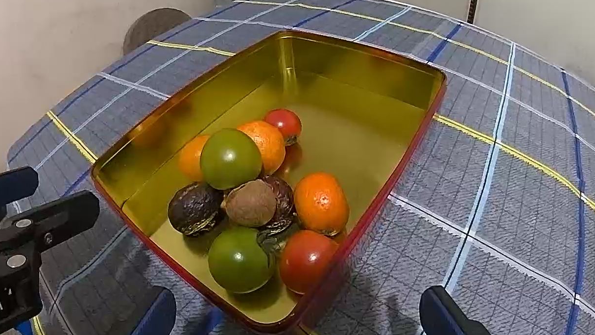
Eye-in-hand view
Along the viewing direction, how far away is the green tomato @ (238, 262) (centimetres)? That's 15.0 cm.
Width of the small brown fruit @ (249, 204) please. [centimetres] Around 2.7 cm across.
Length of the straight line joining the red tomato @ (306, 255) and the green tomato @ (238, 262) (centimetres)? Close to 3.5 cm.
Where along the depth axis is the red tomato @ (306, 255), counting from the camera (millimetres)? 151 mm or so.
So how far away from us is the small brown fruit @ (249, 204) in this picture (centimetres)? Roughly 15.6 cm from the viewpoint.
